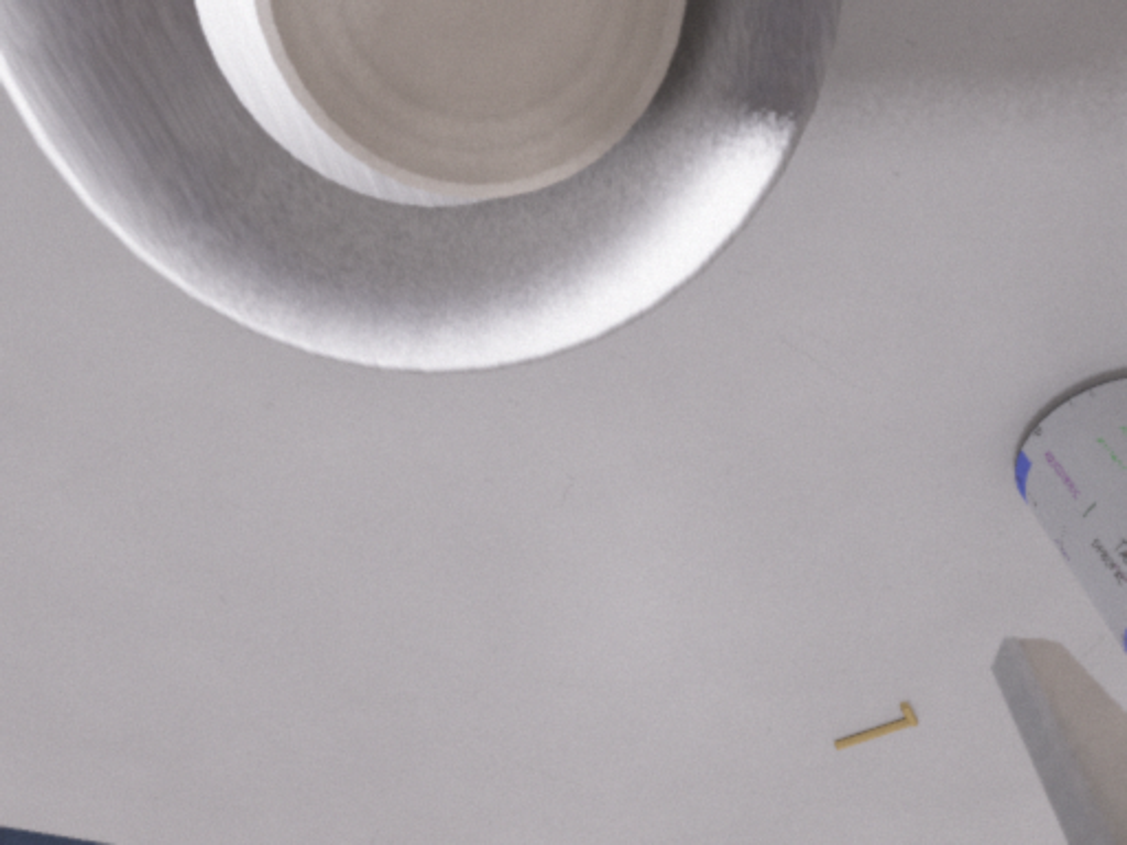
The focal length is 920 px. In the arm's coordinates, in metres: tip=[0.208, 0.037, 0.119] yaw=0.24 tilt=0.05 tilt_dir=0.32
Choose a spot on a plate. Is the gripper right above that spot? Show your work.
Plate: pixel (373, 247)
Spot straight below the gripper: (497, 178)
Offset right in the image: about -0.030 m
Offset up in the image: about -0.021 m
Image right, in the arm's axes = (cos(yaw), sin(yaw)) = (cos(0.24), sin(0.24)) = (0.971, 0.238)
Image up, in the arm's axes = (-sin(yaw), cos(yaw)) = (-0.238, 0.971)
Move = offset right * image right + offset up * image up = -0.030 * (0.971, 0.238) + (-0.021) * (-0.238, 0.971) = (-0.024, -0.028) m
Goal = tip + move = (0.208, 0.037) + (-0.024, -0.028) = (0.184, 0.009) m
Distance to move = sqrt((-0.024)^2 + (-0.028)^2) = 0.037 m
Lined up (within 0.02 m)? 0.037 >= 0.02, so no
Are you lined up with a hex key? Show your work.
Hex key: pixel (881, 729)
Spot straight below the gripper: (497, 178)
Offset right in the image: about 0.135 m
Offset up in the image: about -0.230 m
Image right, in the arm's axes = (cos(yaw), sin(yaw)) = (cos(0.24), sin(0.24)) = (0.971, 0.238)
Image up, in the arm's axes = (-sin(yaw), cos(yaw)) = (-0.238, 0.971)
Move = offset right * image right + offset up * image up = 0.135 * (0.971, 0.238) + (-0.230) * (-0.238, 0.971) = (0.186, -0.191) m
Goal = tip + move = (0.208, 0.037) + (0.186, -0.191) = (0.394, -0.154) m
Distance to move = sqrt(0.186^2 + (-0.191)^2) = 0.267 m
Lined up (within 0.02 m)? 0.267 >= 0.02, so no
